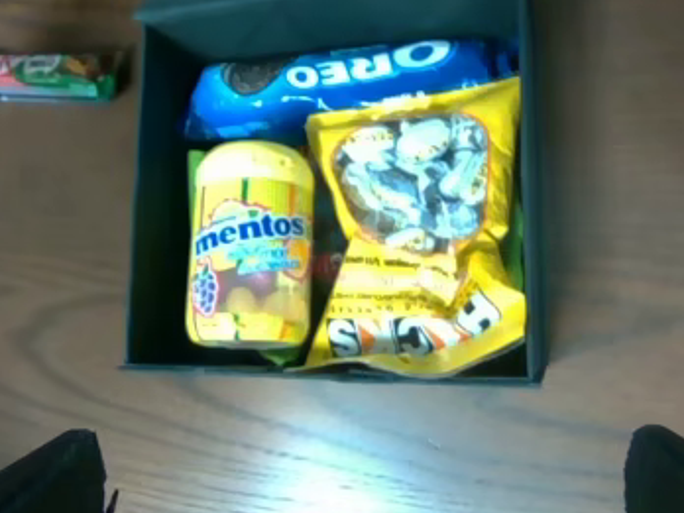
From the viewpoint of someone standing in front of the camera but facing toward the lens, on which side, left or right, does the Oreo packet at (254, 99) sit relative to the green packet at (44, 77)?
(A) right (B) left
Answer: (B) left
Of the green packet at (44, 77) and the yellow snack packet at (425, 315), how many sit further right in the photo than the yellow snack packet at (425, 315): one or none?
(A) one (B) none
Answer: (B) none
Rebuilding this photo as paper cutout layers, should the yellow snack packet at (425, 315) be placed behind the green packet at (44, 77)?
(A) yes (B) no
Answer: (B) no
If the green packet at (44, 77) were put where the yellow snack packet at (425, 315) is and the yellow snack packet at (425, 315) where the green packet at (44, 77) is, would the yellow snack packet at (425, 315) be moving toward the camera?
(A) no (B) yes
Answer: (A) no
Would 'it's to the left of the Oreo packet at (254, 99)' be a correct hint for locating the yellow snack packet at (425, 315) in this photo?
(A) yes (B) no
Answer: (B) no
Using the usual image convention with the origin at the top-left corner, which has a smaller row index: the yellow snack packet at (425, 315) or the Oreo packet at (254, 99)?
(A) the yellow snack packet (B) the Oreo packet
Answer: (B) the Oreo packet
